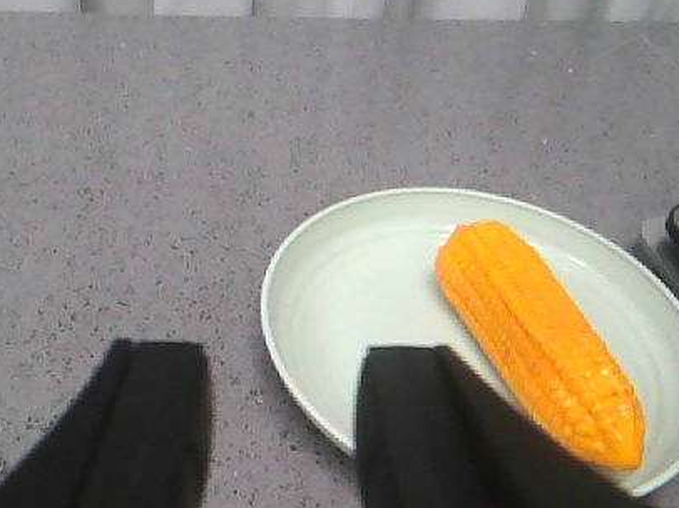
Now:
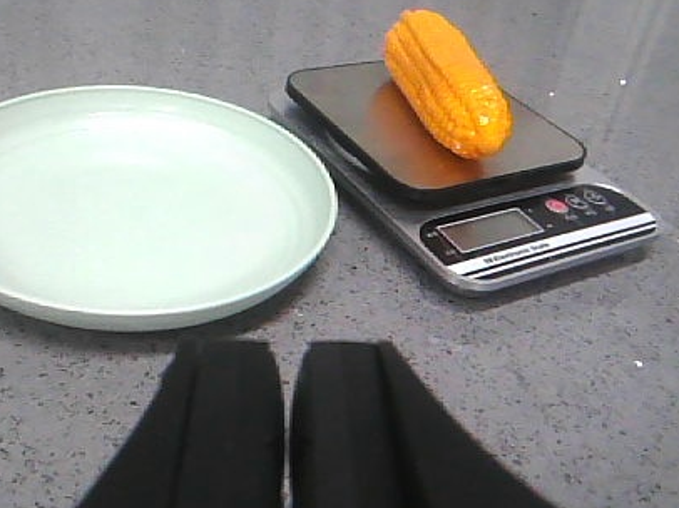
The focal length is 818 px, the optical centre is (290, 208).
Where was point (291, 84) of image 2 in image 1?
[673, 219]
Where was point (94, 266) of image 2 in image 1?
hidden
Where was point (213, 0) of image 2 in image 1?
[585, 79]
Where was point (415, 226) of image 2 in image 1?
out of view
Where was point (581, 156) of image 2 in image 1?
out of view
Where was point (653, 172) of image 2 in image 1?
out of view
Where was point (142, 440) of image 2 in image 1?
on the gripper
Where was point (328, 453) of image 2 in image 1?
on the gripper
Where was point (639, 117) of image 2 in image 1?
out of view
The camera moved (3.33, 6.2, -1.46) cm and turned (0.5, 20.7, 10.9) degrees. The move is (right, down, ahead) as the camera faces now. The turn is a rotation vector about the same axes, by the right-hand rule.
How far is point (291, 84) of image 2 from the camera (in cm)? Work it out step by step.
Same point in image 1: (673, 219)
Lens distortion: small
Corrected for the turn = (673, 219) rotated by (-0.5, -20.7, -10.9) degrees = (351, 185)
Shift in y = 185 - 84 = 101 px
Pixels from centre = 185 - 208 = -23 px
Depth = (focal length · move down - pixels from centre · move ahead) / shift = (818 · 6.2 - (-23) · (-1.46)) / 101 = (5071.6 - 33.58) / 101 = 5038.02 / 101 = 49.9 cm
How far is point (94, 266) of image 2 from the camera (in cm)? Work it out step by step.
Same point in image 1: hidden, so can't triangulate
Depth by eye ≈ 37.5 cm
